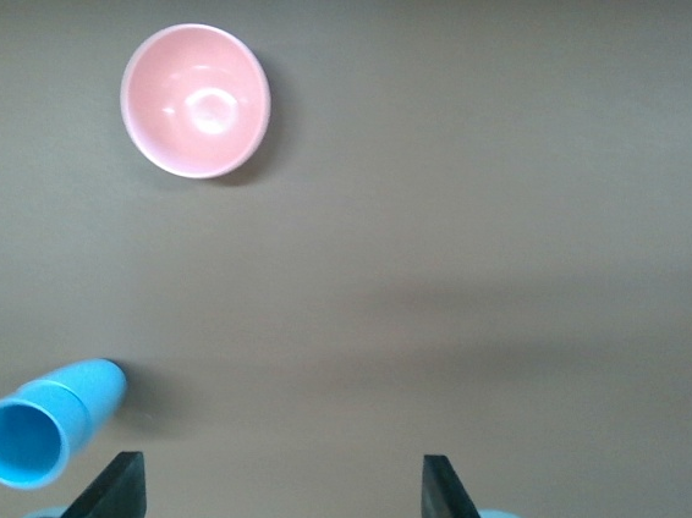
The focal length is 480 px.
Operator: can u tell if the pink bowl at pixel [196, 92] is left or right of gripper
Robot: left
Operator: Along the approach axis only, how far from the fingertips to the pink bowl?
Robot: 33.3 centimetres
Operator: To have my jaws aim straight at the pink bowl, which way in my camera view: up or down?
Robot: up
